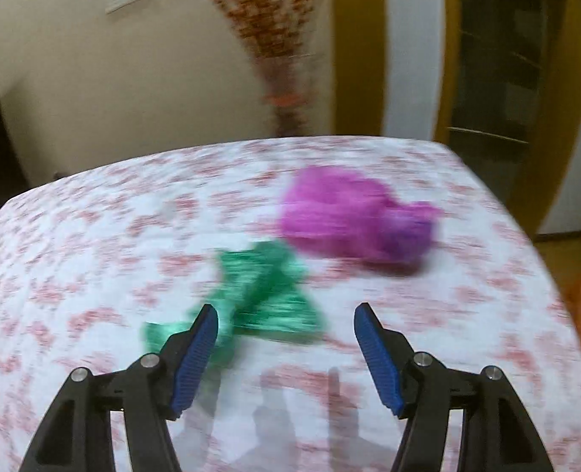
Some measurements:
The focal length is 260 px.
Check whether the distance from the camera to the spot at pixel (471, 108) is below 71 centimetres. Write 1 for yes and 0 for no.
0
Which would the camera see as farther away: the spot at pixel (258, 136) or the spot at pixel (447, 156)?
The spot at pixel (258, 136)
Guess how far the spot at pixel (458, 280) is from the lens. (Unit: centimeters) Round it. Write numbers in words.
Eighteen centimetres
Find the depth of the spot at pixel (90, 96). (Unit: centimeters) Round it. Write numbers in words.
Sixty-one centimetres
